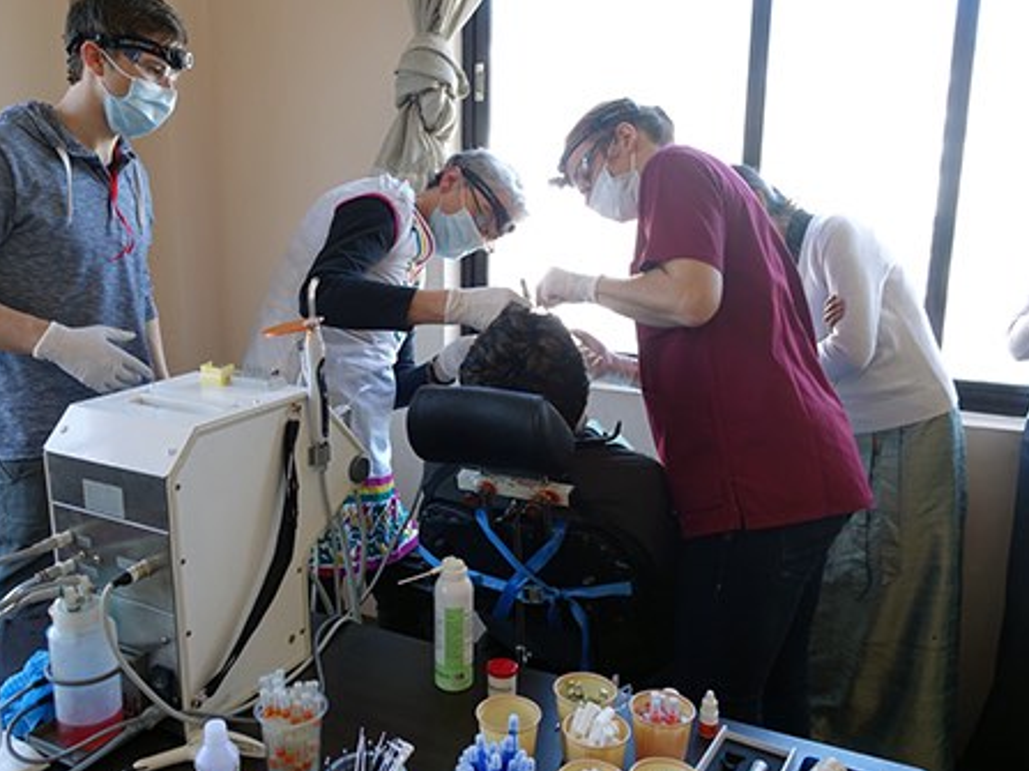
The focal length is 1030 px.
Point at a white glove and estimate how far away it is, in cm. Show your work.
Position in the image: (93, 355)
Opposite edges: (40, 339), (150, 376)
Apparent size = sqrt((150 - 40)**2 + (376 - 339)**2) = 116 px
True size ~ 21.7 cm
Distance = focal length * true size / apparent size = 1030 * 21.7 / 116 = 192.7 cm
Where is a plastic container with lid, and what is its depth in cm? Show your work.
Position in the image: (84, 670)
Opposite edges: (74, 590), (90, 749)
Apparent size = sqrt((90 - 74)**2 + (749 - 590)**2) = 160 px
True size ~ 21.7 cm
Distance = focal length * true size / apparent size = 1030 * 21.7 / 160 = 139.7 cm
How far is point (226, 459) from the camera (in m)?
1.455
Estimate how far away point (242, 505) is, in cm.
149.2
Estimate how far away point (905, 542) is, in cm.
254.3
